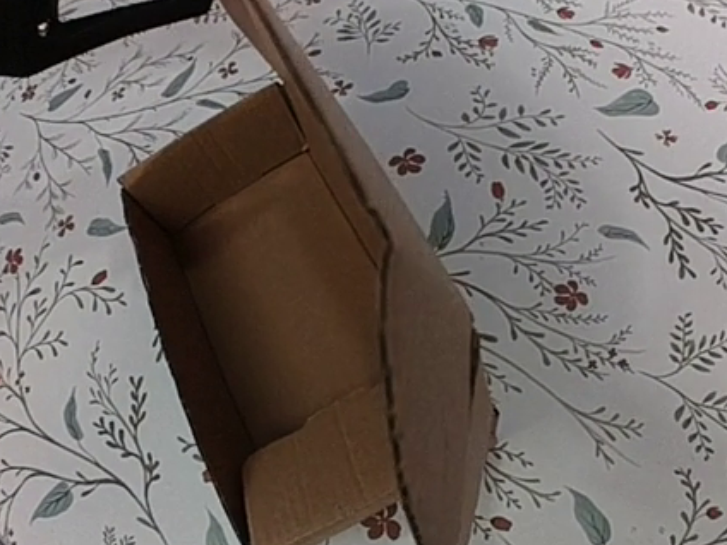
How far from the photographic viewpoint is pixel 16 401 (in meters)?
0.29

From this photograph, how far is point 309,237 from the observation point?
28.0cm

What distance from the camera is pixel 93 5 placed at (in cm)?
44.1

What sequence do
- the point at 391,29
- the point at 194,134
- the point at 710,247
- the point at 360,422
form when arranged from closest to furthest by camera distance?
the point at 360,422
the point at 710,247
the point at 194,134
the point at 391,29

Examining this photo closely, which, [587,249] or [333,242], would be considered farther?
[333,242]

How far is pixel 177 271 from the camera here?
0.28m

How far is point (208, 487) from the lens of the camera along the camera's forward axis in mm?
242

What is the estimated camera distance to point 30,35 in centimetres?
17.5

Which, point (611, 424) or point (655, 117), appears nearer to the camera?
point (611, 424)

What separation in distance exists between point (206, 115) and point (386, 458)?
0.796 feet

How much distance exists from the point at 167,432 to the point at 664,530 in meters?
0.22

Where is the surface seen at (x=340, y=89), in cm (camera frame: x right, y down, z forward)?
(-1.4, -10.3, 32.1)

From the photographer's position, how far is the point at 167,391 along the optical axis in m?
0.27

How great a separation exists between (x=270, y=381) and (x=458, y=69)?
19.3 cm

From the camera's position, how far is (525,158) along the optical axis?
274mm

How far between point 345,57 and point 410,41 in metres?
0.04

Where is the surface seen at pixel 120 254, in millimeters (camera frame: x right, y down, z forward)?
(-136, -10, 309)

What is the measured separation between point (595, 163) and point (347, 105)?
0.14 meters

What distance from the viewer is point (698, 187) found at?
0.806 feet

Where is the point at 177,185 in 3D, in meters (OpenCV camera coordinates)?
(-0.091, -0.042, 0.276)

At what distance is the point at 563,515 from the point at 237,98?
0.28 m

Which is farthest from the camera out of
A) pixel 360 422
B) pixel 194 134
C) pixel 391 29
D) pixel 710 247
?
pixel 391 29

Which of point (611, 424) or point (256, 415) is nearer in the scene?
point (611, 424)
